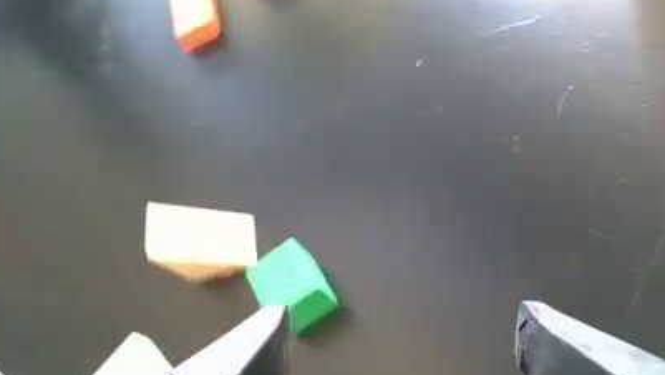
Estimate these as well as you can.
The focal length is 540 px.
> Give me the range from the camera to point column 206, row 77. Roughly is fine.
approximately 40cm
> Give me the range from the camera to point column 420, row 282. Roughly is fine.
approximately 27cm
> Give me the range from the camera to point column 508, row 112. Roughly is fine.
approximately 30cm
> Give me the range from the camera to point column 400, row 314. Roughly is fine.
approximately 27cm
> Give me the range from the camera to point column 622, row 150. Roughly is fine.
approximately 27cm
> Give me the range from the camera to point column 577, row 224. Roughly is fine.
approximately 26cm
